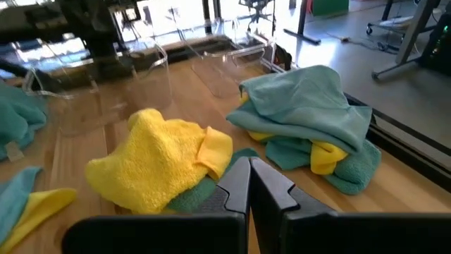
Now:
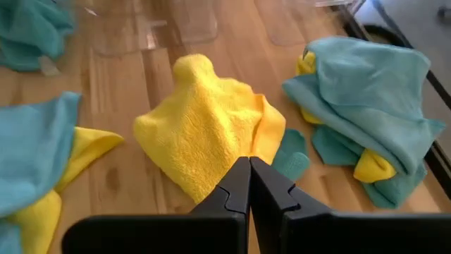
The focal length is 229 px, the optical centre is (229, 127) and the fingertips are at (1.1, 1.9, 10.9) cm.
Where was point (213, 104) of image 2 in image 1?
[156, 128]
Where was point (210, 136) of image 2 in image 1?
[153, 152]
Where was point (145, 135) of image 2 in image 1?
[94, 170]
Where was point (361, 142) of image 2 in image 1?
[303, 135]
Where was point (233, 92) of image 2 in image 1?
[179, 126]
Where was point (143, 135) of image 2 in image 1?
[92, 171]
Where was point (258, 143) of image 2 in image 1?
[203, 153]
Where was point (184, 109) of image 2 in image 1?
[129, 137]
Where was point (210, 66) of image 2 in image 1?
[157, 113]
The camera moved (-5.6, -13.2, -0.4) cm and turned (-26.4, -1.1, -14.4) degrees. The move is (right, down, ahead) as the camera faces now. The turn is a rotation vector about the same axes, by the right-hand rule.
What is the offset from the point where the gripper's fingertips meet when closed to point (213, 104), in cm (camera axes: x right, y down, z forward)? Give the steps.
Same point in image 1: (156, 128)
Lens distortion: small
Corrected for the turn = (156, 128) rotated by (26.4, 1.1, 14.4) degrees = (168, -5)
Parallax in y = -5 - 104 = -109 px
Pixels from centre = -5 - 127 = -132 px
Depth = (focal length * move down - pixels from centre * move ahead) / parallax = (229 * (-13.2) - (-132) * (-0.4)) / (-109) = (-3022.8 - 52.8) / (-109) = -3075.6 / (-109) = 28.2 cm
Right of the camera = (x - centre x) * depth / focal length = (213 - 229) * 28.2 / 229 = -2.0 cm
Down from the camera = (y - centre y) * depth / focal length = (104 - 127) * 28.2 / 229 = -2.8 cm
From the fingertips = (right, down, depth) - fingertips = (-2.0, -2.8, 28.2) - (1.1, 1.9, 10.9) = (-3.1, -4.7, 17.3) cm
If I closed now, would that point be between the fingertips? no
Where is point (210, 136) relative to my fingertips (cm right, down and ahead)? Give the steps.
Same point in image 1: (153, 152)
Lens distortion: small
Corrected for the turn = (153, 152) rotated by (26.4, 1.1, 14.4) degrees = (162, 23)
Parallax in y = 23 - 136 = -113 px
Pixels from centre = 23 - 127 = -104 px
Depth = (focal length * move down - pixels from centre * move ahead) / parallax = (229 * (-13.2) - (-104) * (-0.4)) / (-113) = (-3022.8 - 41.6) / (-113) = -3064.4 / (-113) = 27.1 cm
Right of the camera = (x - centre x) * depth / focal length = (210 - 229) * 27.1 / 229 = -2.2 cm
Down from the camera = (y - centre y) * depth / focal length = (136 - 127) * 27.1 / 229 = 1.1 cm
From the fingertips = (right, down, depth) - fingertips = (-2.2, 1.1, 27.1) - (1.1, 1.9, 10.9) = (-3.3, -0.8, 16.2) cm
If I closed now, would that point be between the fingertips? no
